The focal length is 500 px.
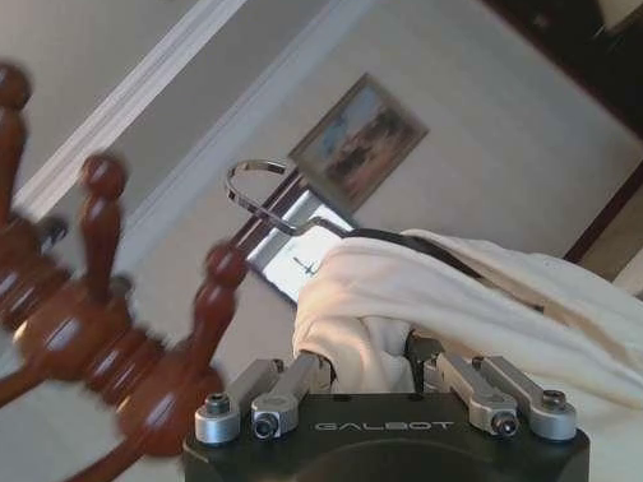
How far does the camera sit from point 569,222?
11.182 ft

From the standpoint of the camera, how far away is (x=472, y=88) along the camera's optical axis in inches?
135.86

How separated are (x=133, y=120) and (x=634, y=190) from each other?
322.2 cm

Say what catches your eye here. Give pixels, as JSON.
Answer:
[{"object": "clothes hanger", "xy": [315, 222]}]

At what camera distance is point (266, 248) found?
131.90 inches

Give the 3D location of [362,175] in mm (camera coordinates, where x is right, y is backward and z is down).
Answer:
(284, -3419, -448)

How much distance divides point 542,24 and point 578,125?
2.415ft

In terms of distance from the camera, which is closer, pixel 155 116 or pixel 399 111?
pixel 155 116

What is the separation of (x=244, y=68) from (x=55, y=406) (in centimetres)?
245.5

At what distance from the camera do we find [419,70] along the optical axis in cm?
345.5

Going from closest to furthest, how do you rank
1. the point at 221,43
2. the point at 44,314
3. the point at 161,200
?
1. the point at 44,314
2. the point at 221,43
3. the point at 161,200

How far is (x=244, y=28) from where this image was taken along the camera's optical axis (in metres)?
2.691

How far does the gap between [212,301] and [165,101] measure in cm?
243.8

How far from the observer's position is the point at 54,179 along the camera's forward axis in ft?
7.733

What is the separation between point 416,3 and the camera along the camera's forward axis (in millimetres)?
3473

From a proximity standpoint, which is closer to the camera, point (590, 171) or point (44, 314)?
point (44, 314)

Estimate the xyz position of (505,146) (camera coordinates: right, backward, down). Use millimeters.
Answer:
(1281, -3434, -661)

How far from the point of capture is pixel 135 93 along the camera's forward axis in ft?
7.889
